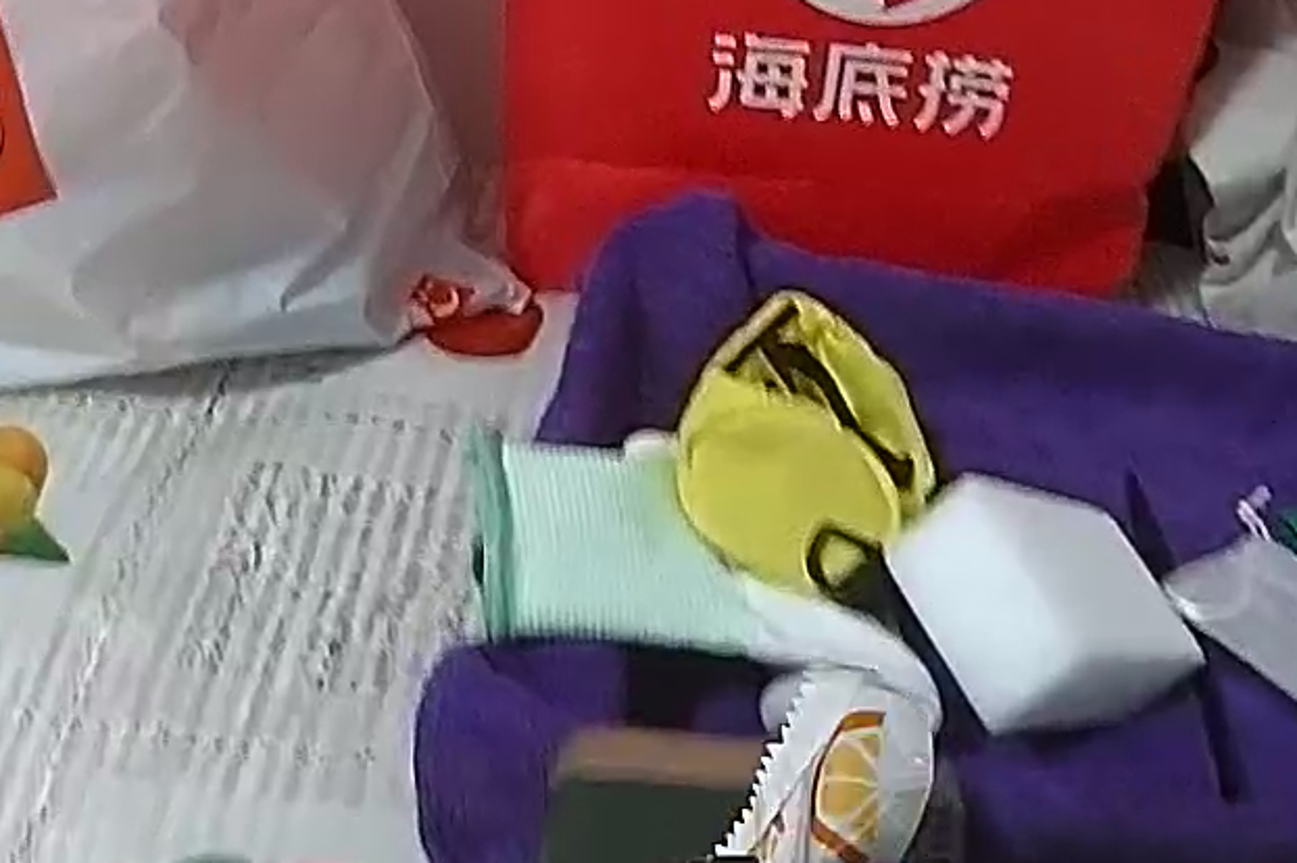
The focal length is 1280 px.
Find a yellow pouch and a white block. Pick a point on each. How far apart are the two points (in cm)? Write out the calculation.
Yellow pouch: pixel (801, 438), depth ≈ 29.2 cm
White block: pixel (1043, 615), depth ≈ 28.1 cm
Gap in the image plane ≈ 6.7 cm
Depth gap = 29.2 − 28.1 = 1.1 cm
Straight-line distance = √(gap in the image plane² + depth gap²) = √(6.7² + 1.1²) = 6.8 cm
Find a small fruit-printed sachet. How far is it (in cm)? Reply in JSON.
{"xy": [833, 793], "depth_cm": 13.0}
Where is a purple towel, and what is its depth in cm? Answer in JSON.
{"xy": [1116, 417], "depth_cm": 42.4}
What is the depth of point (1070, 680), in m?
0.288
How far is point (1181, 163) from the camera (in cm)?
45.0
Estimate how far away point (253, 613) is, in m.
0.317
